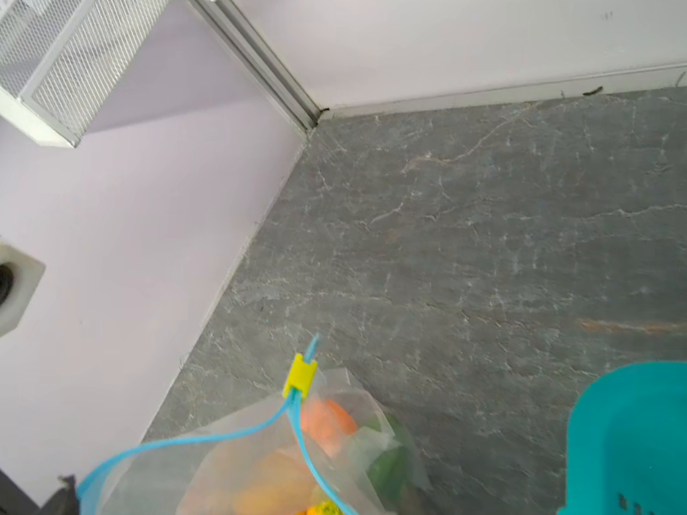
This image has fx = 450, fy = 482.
Of the spot at pixel (241, 213) and the spot at pixel (142, 20), the camera is closer to the spot at pixel (142, 20).
As the crow flies, the spot at pixel (359, 368) to the spot at pixel (197, 136) is thirty-nine centimetres.
Taking depth into account, the spot at pixel (142, 20) and the spot at pixel (654, 79) are forty-three centimetres apart.
The distance from the camera to the spot at pixel (654, 79) is forty-three centimetres.
Between the spot at pixel (110, 20) and the spot at pixel (0, 196), the more distant from the lens is the spot at pixel (0, 196).
The distance from the camera to the spot at pixel (197, 136) comes out to sixty-two centimetres.
